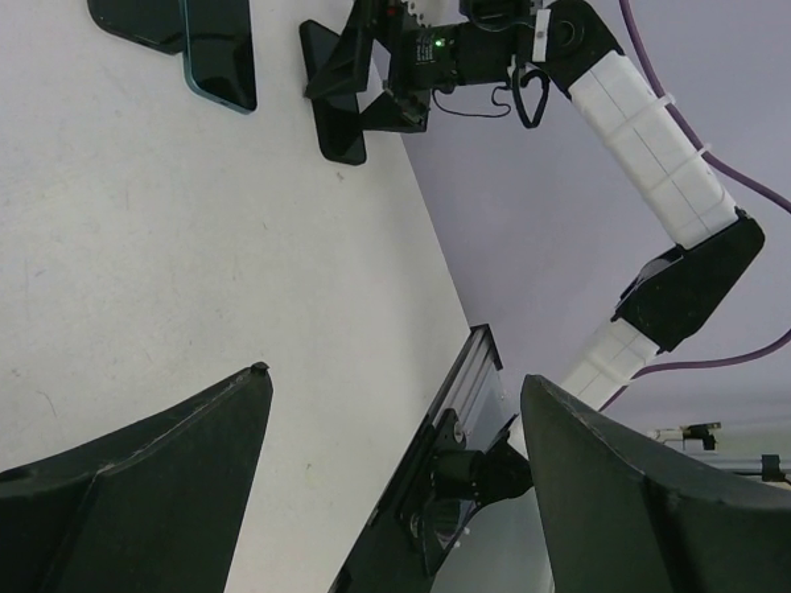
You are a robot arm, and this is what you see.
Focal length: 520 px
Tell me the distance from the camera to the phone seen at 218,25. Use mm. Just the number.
443

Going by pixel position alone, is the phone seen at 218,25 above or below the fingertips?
above

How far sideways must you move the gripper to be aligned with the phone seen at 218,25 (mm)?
167 left

